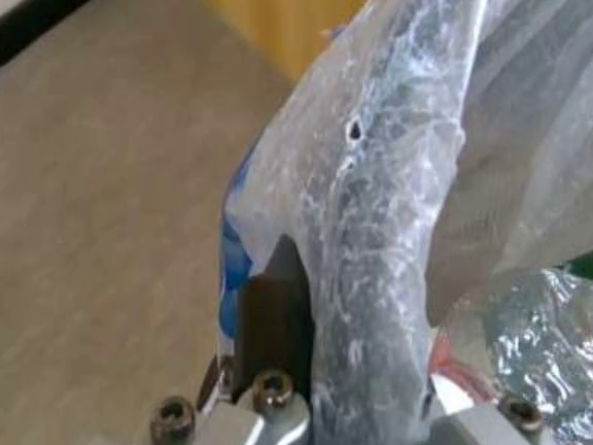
**Question:** Estimate the camera's range to the spot at (522, 58).
a: 16 cm
b: 30 cm
**Answer:** a

**Question:** Of the spot at (270, 206) and the spot at (253, 410), which is a longer way from the camera?
a: the spot at (270, 206)
b: the spot at (253, 410)
**Answer:** a

**Question:** Not the pixel distance, the real one: how far is the spot at (109, 67) from the spot at (253, 410)?
a: 133 cm
b: 245 cm
c: 73 cm
d: 449 cm
**Answer:** c

**Question:** The spot at (527, 219) is further than the spot at (583, 92) by how much, in centimeters? A rough figure will do.
**Answer:** 3 cm

**Question:** the depth at the spot at (109, 67)?
a: 74 cm
b: 155 cm
c: 35 cm
**Answer:** a

**Question:** What's the camera's distance to the spot at (336, 345)?
a: 9 cm
b: 4 cm
**Answer:** a

**Question:** Measure how far the spot at (336, 345) and the spot at (522, 58) are from each other.
a: 21 cm
b: 43 cm
c: 10 cm
**Answer:** c

